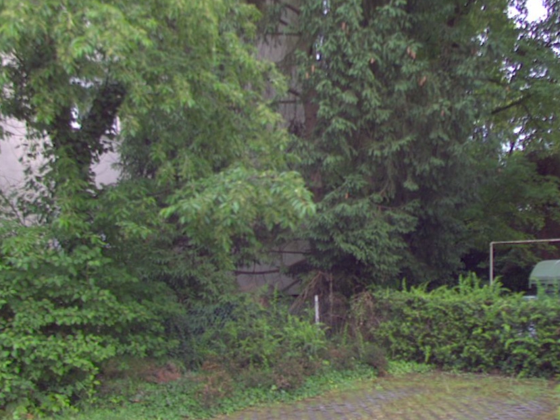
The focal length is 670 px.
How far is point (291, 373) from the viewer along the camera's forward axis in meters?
7.68

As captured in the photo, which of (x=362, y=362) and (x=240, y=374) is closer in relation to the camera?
(x=240, y=374)

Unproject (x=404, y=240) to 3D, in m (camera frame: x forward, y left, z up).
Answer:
(10.78, -2.00, -0.47)

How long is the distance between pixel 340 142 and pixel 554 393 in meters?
4.55

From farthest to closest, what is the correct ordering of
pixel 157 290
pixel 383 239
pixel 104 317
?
pixel 383 239
pixel 157 290
pixel 104 317

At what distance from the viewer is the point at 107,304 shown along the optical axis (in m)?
6.87

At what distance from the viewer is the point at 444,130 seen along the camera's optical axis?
1028cm

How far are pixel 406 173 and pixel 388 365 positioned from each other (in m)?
3.56

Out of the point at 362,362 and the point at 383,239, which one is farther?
the point at 383,239

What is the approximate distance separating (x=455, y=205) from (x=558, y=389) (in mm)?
3981

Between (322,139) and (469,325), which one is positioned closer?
(469,325)

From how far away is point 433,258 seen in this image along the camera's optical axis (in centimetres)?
1328

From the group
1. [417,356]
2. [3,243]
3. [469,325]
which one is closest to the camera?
[3,243]

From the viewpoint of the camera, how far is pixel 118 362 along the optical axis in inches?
277

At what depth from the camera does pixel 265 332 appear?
8736 millimetres

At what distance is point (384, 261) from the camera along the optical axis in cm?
1045

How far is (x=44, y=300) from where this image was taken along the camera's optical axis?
22.3ft

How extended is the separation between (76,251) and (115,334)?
4.23ft

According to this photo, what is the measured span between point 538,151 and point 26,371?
50.4 feet

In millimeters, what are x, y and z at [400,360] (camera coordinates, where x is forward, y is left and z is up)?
(9643, -1756, -2128)

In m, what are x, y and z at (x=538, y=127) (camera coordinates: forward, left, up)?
(18.45, -7.03, 2.16)

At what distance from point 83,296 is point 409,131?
5.99m

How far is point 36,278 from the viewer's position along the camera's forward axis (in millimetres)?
6491
